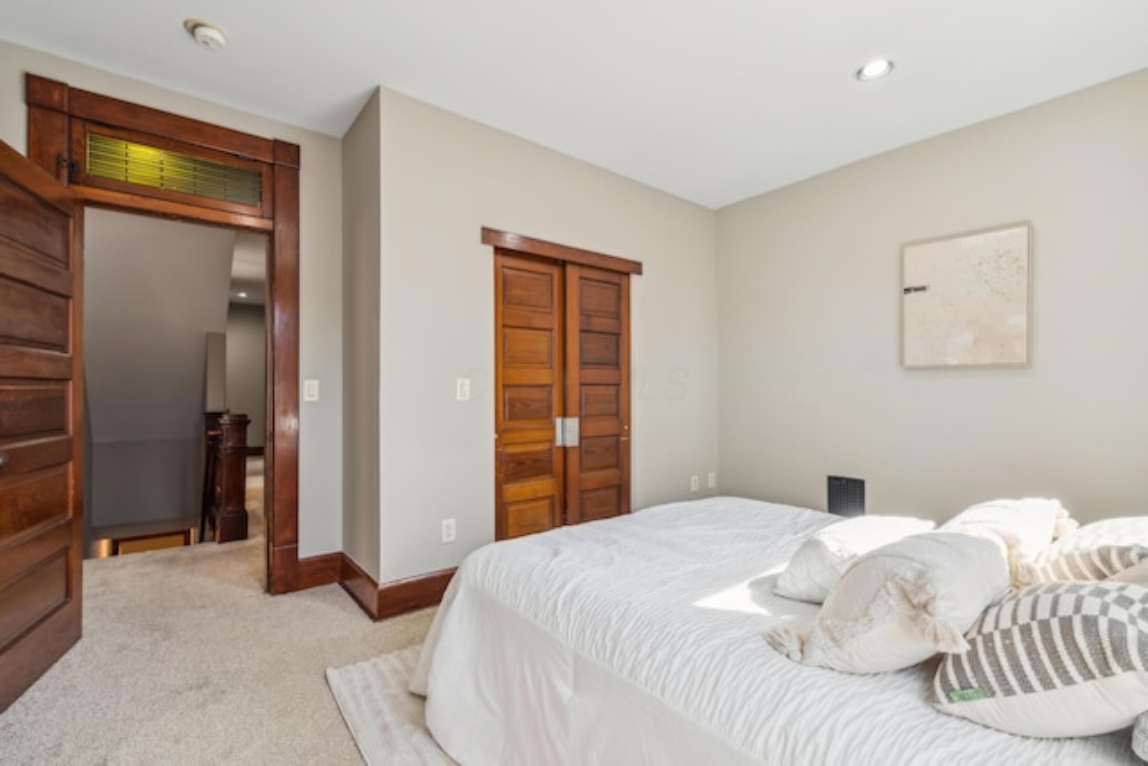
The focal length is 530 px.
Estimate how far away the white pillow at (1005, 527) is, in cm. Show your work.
Edges: (956, 514), (1038, 579)
Physical size ~ 26.7 cm
Size in pixels = sqrt((1038 - 956)**2 + (579 - 514)**2) = 105 px
Depth = focal length * physical size / size in pixels = 530 * 26.7 / 105 = 134.8 cm
